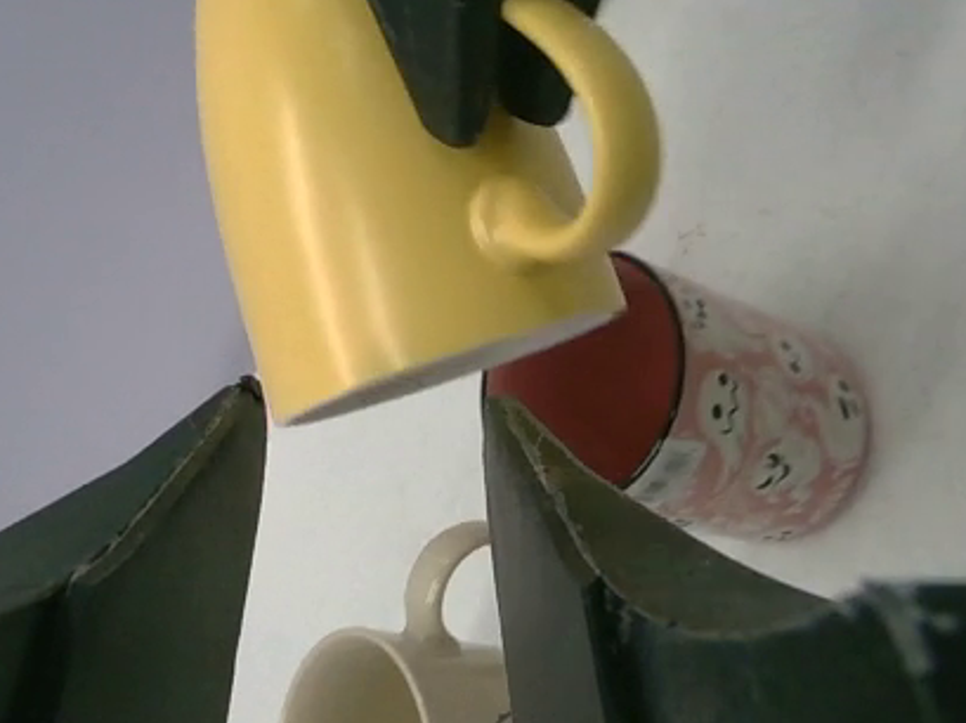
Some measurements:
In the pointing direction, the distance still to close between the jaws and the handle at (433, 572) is 2.0 inches.
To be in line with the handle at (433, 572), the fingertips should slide 0.6 inches right.
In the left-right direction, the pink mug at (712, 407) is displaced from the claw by 3.8 inches right.
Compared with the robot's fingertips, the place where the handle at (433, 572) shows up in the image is lower.
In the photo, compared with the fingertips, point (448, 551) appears lower.
